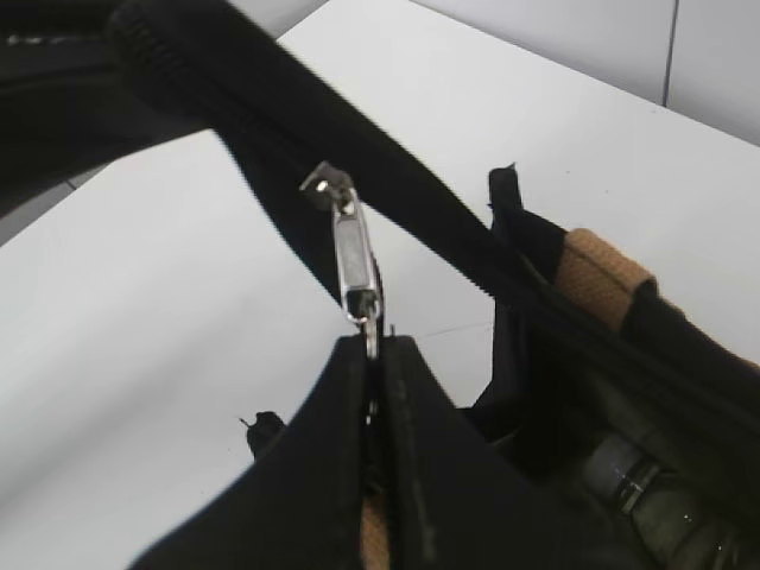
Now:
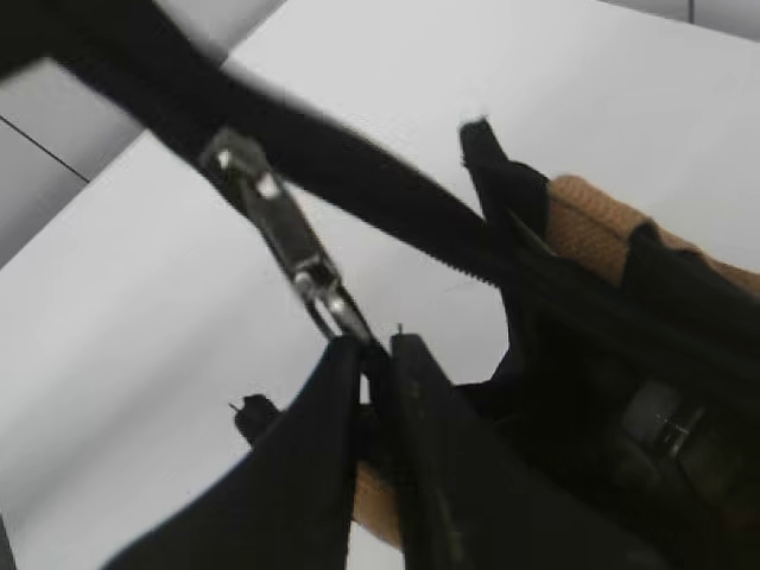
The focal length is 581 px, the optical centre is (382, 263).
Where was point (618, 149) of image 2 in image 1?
[594, 212]
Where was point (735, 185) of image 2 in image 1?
[698, 257]
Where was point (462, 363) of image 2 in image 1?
hidden
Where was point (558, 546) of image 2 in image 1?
on the gripper
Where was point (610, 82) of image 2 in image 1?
[592, 151]
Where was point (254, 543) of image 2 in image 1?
on the gripper
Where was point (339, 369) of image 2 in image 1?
on the gripper
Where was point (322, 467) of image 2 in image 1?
on the gripper
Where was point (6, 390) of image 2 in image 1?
out of view
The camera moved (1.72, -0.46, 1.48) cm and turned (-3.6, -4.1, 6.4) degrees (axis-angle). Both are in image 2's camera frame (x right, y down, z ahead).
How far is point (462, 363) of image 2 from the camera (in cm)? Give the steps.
Match in image 1: hidden, so can't triangulate
Depth by eye ≈ 33.3 cm
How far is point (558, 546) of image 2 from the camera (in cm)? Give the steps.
Match in image 1: it moves with the camera, so can't triangulate
Depth by eye ≈ 5.7 cm
